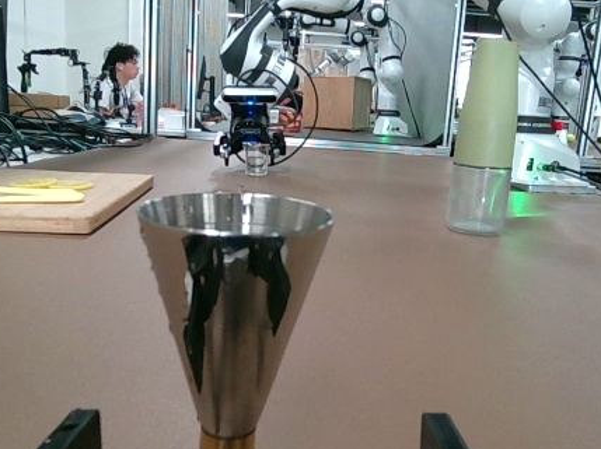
<question>How far into the scene is the surface at column 498, row 195, counting from the camera, in cm?</question>
<answer>65.5</answer>
<question>Determine whether the surface at column 272, row 157 or the surface at column 528, row 272 is closer to the camera.</question>
<answer>surface at column 528, row 272</answer>
<question>Looking at this photo, what's the depth of the surface at column 580, row 416, in cm?</question>
<answer>26.7</answer>
